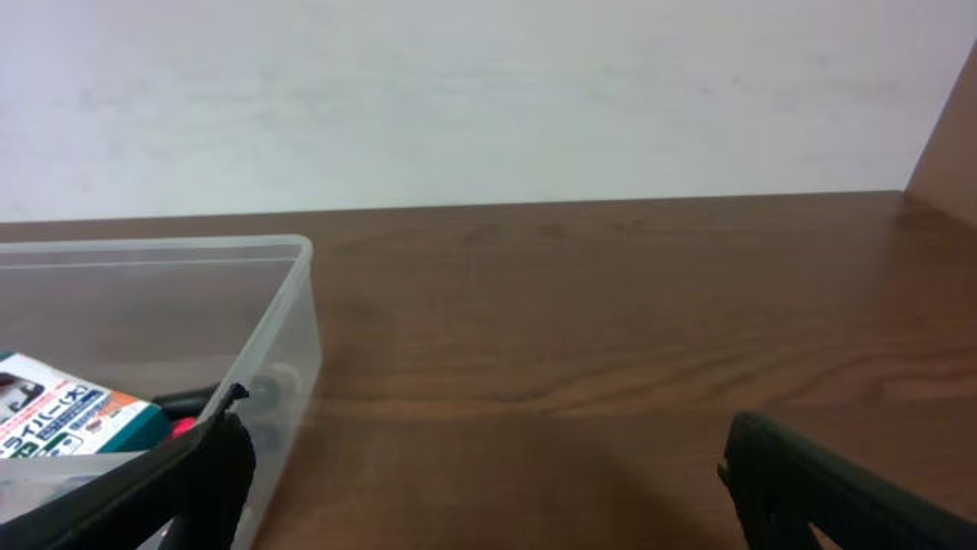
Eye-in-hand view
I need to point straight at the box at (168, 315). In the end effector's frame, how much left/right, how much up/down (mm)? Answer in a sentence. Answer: It's 232 millimeters left and 106 millimeters down in the gripper's frame.
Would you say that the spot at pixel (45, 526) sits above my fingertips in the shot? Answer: No.
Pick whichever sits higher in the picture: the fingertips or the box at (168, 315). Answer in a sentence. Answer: The box at (168, 315) is higher in the picture.
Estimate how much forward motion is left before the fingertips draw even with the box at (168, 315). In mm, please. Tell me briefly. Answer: Roughly 240 millimeters.
